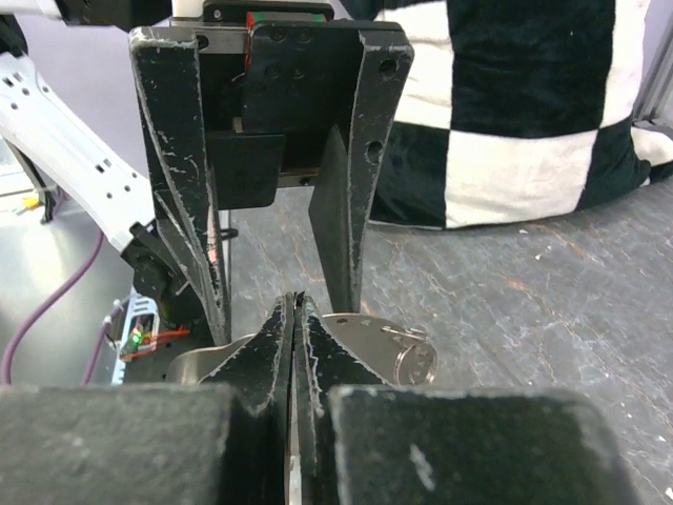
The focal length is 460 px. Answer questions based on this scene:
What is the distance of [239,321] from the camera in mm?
525

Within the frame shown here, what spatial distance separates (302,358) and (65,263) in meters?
0.645

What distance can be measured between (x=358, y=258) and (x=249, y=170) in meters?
0.067

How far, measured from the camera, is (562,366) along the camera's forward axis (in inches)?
18.12

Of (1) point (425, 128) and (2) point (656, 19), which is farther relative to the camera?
(2) point (656, 19)

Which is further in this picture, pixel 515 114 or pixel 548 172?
pixel 548 172

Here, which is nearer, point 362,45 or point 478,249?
point 362,45

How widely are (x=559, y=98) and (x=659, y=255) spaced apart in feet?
0.745

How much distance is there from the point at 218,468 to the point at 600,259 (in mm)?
616

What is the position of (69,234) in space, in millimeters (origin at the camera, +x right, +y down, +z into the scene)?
(-408, -28, 663)

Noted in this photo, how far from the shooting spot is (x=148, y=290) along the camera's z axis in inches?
17.55

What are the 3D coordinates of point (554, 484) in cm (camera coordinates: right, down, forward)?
(1.4, 1.5, 3.1)

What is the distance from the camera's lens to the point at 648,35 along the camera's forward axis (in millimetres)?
733

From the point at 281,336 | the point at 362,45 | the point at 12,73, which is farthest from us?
the point at 12,73

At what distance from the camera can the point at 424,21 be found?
489mm

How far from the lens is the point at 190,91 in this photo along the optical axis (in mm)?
151

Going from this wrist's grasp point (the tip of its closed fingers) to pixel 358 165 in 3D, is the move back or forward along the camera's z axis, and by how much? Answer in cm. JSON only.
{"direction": "forward", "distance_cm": 3.8}

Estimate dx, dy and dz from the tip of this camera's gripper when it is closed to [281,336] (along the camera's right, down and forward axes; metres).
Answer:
(0.001, 0.002, -0.043)

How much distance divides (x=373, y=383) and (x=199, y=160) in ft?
0.383

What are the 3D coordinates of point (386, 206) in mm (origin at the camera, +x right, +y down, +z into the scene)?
(65, -61, 612)

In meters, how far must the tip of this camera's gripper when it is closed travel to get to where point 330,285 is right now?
0.066

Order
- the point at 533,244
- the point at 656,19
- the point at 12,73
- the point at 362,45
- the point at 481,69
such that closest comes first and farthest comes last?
1. the point at 362,45
2. the point at 12,73
3. the point at 481,69
4. the point at 533,244
5. the point at 656,19

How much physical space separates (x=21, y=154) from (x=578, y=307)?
77.9 centimetres

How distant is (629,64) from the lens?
1.634 ft

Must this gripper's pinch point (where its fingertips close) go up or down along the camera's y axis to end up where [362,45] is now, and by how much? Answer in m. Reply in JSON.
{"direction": "up", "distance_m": 0.092}

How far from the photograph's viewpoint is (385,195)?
606 millimetres

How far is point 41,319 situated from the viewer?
0.543m
